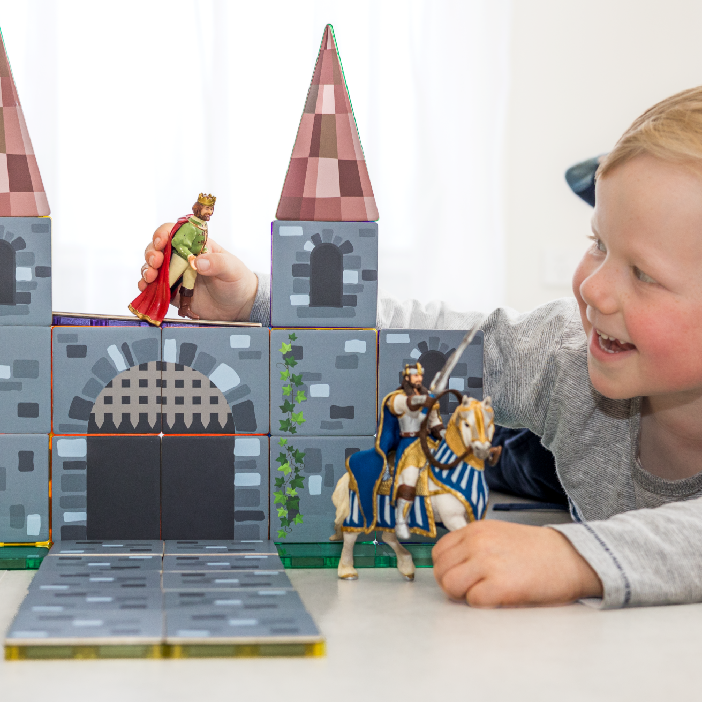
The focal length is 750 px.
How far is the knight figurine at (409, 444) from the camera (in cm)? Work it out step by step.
Opposite edges: (419, 363), (401, 539)
True size ~ 14.9 cm
Size in pixels = sqrt((419 - 401)**2 + (539 - 363)**2) = 177 px
Depth = focal length * true size / size in pixels = 750 * 14.9 / 177 = 63.1 cm
